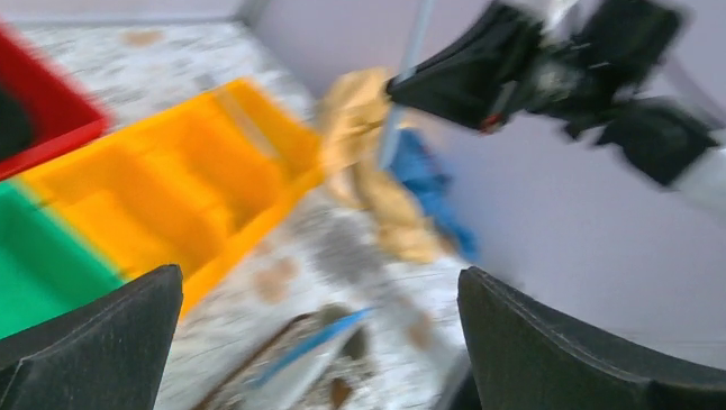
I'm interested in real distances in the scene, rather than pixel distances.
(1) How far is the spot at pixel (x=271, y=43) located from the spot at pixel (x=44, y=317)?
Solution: 72.8 cm
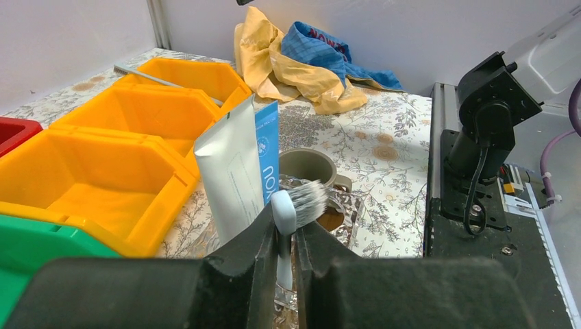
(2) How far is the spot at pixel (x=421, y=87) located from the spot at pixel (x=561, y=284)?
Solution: 48.9 cm
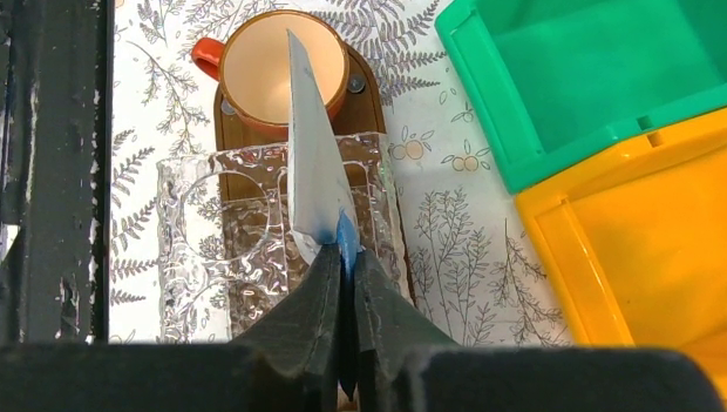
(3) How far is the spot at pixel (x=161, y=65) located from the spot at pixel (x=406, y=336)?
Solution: 31.6 cm
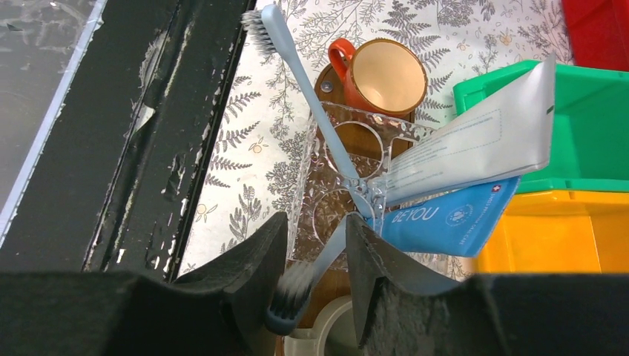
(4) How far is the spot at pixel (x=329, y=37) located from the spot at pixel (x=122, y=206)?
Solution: 25.9 cm
